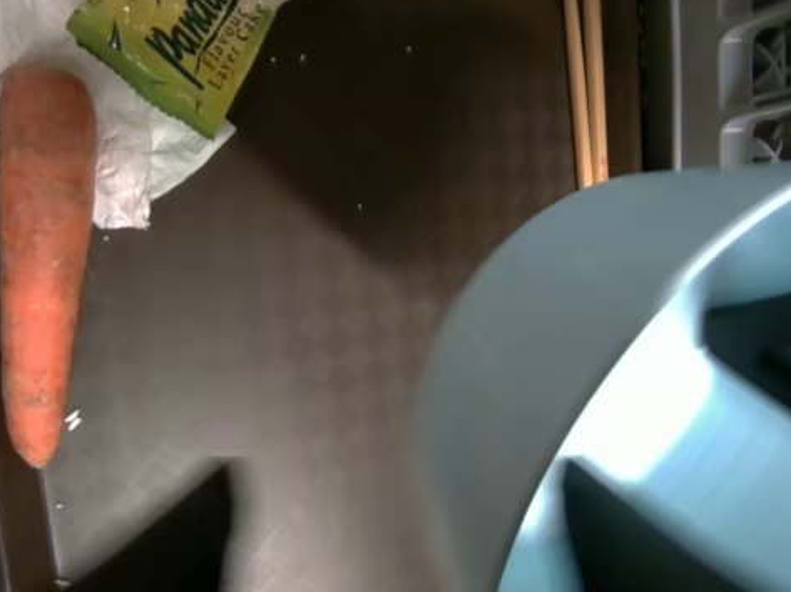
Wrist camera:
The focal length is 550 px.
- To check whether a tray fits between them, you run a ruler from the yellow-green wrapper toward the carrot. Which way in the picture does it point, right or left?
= left
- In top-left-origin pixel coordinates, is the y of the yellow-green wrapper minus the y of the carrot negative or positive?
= negative
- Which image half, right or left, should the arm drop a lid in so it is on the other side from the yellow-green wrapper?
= right
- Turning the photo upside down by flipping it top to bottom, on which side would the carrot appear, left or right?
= left
